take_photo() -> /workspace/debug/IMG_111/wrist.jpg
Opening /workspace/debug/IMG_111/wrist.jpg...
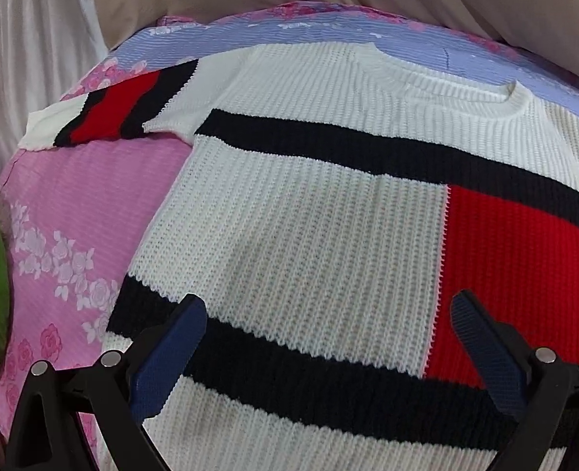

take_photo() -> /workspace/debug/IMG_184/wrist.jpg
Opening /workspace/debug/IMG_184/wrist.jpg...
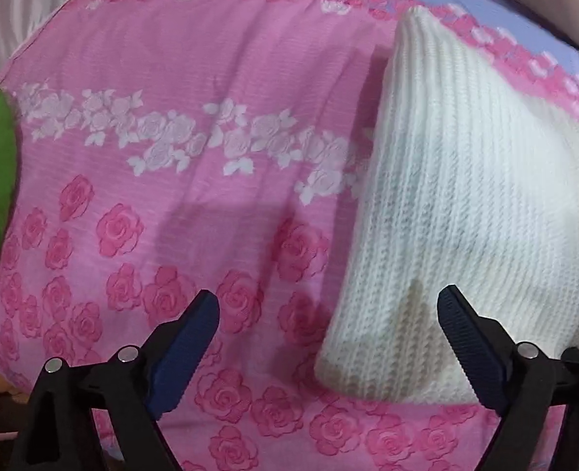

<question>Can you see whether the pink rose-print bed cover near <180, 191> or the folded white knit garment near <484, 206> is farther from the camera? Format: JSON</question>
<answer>{"result": "pink rose-print bed cover"}</answer>
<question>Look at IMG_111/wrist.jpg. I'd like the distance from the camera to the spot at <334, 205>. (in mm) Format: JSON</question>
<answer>{"result_mm": 229}</answer>
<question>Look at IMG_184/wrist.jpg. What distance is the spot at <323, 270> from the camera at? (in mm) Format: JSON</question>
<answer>{"result_mm": 184}</answer>
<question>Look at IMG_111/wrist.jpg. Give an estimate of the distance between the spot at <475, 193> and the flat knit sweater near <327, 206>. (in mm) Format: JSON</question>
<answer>{"result_mm": 131}</answer>
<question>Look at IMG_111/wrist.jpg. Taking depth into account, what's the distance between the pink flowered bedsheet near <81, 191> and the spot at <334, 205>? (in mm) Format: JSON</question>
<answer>{"result_mm": 264}</answer>
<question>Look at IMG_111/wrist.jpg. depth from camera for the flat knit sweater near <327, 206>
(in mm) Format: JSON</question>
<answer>{"result_mm": 229}</answer>
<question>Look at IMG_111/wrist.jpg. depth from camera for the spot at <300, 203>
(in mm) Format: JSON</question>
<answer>{"result_mm": 231}</answer>
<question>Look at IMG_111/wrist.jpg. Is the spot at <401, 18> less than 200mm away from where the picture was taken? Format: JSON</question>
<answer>{"result": false}</answer>
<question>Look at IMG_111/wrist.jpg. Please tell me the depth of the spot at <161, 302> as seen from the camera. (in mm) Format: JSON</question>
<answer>{"result_mm": 196}</answer>
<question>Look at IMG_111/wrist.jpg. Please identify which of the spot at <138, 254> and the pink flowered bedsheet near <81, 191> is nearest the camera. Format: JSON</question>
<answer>{"result": "spot at <138, 254>"}</answer>
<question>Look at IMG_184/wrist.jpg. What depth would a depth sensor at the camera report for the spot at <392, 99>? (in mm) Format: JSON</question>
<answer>{"result_mm": 152}</answer>
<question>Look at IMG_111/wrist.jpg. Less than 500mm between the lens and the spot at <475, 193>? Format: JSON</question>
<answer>{"result": true}</answer>
